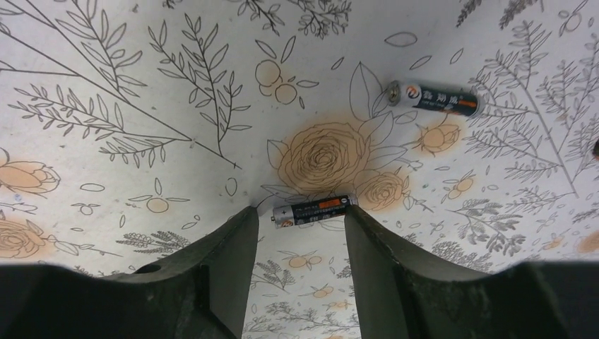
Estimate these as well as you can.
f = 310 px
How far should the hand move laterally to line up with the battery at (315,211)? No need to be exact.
7 mm to the right
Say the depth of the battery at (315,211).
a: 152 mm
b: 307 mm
a
